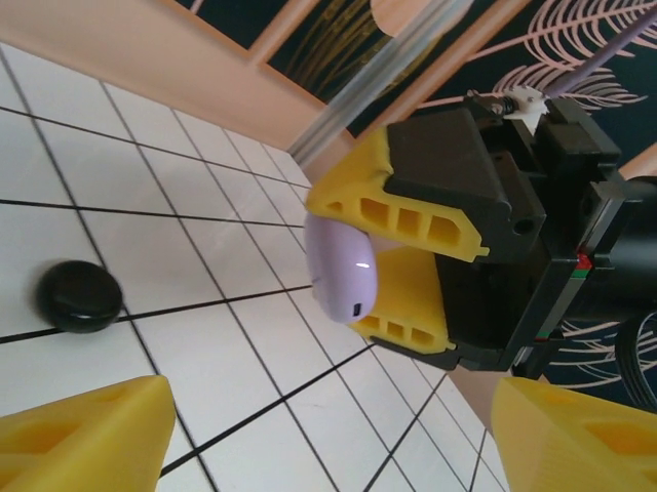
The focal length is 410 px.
1. i need the depth for the lilac charging case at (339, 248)
A rough figure will do. Say it as you would aloud.
fourteen centimetres
2. Distance and direction, both horizontal and vertical, from the gripper's aim to the lilac charging case? A rough figure will do. Say it as you would aloud.
right: zero centimetres and up: one centimetre
